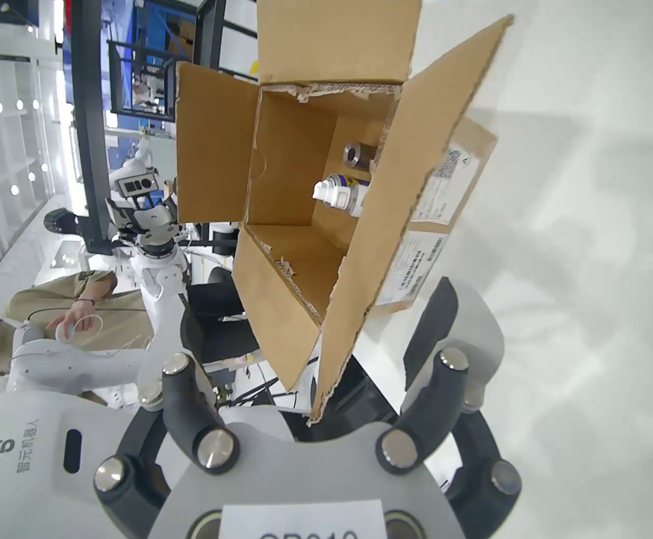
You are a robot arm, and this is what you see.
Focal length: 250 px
**Order the spot at pixel column 488, row 350 and the small metal cylinder at column 357, row 154 by distance to the camera: which is closest? Tell me briefly.**
The spot at pixel column 488, row 350 is in front.

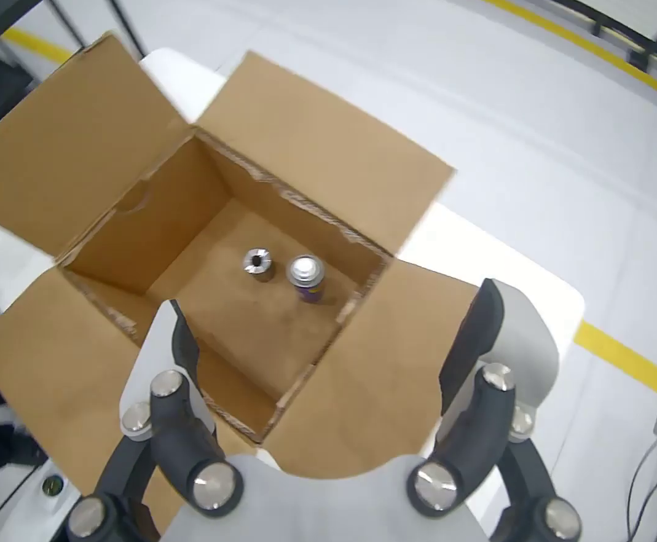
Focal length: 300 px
**Order the box at column 66, row 149 and the cylinder at column 255, row 262 by distance to the camera: which is closest? Tell me briefly.**
The box is in front.

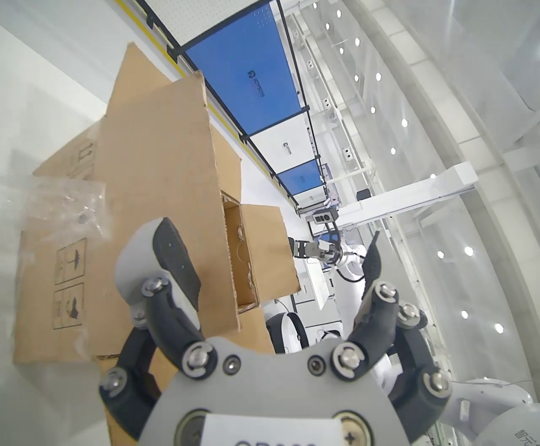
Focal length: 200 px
**Order the spot at pixel column 392, row 226 and the spot at pixel column 127, row 202 by distance to the camera: which is closest? Tell me briefly.**
The spot at pixel column 127, row 202 is in front.

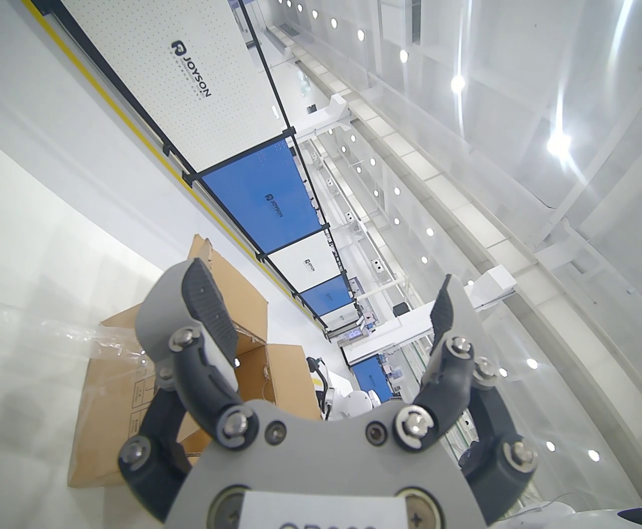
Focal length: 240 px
**Order the spot at pixel column 481, row 130 and the box at column 100, row 386 by distance to the camera: which is closest? Tell me briefly.**
The box at column 100, row 386 is in front.

